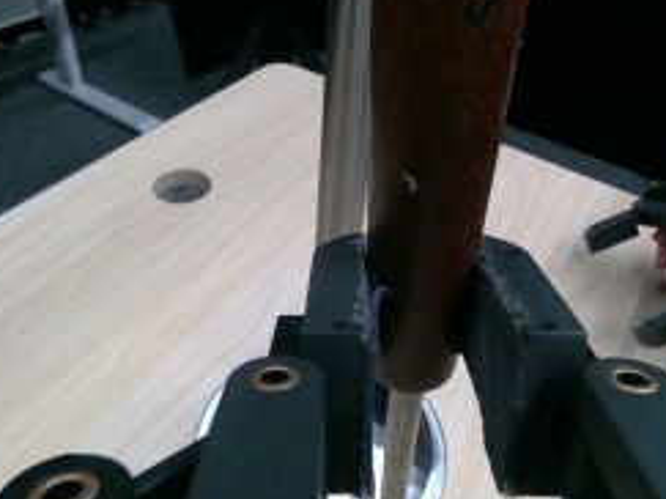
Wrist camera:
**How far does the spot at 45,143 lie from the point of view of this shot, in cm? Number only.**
171.9

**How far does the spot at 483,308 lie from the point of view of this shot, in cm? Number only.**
9.0

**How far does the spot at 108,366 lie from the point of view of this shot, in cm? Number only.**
39.2

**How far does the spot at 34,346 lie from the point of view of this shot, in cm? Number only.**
40.0

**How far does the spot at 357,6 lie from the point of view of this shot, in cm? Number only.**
16.8

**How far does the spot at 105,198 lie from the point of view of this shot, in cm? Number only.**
51.2

